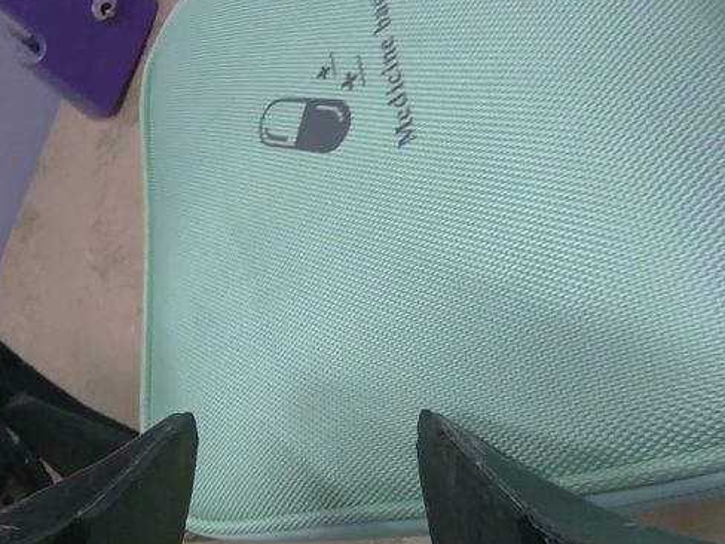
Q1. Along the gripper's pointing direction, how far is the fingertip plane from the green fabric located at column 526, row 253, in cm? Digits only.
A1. 2.4

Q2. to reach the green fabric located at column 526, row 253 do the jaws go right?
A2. yes

